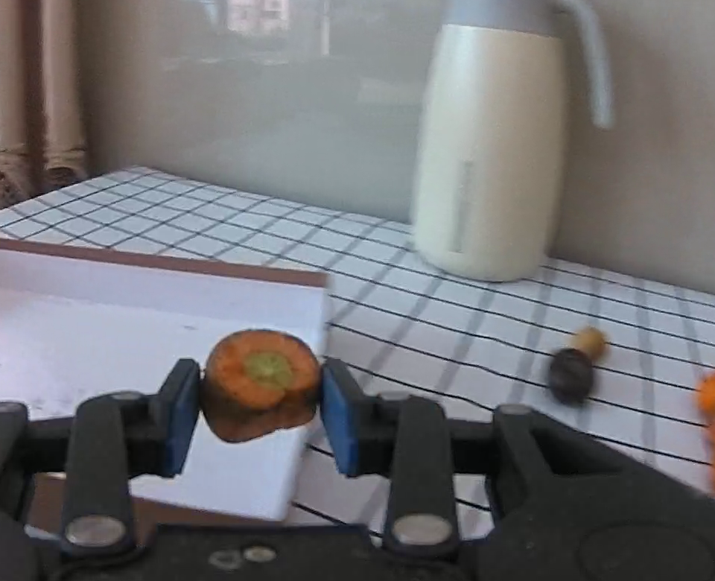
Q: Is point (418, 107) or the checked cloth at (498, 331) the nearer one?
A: checked cloth at (498, 331)
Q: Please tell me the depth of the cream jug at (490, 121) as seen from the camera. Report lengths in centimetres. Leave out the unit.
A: 43.2
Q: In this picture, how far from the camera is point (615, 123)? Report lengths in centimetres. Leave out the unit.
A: 49.5
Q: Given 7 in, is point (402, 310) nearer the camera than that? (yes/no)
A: no
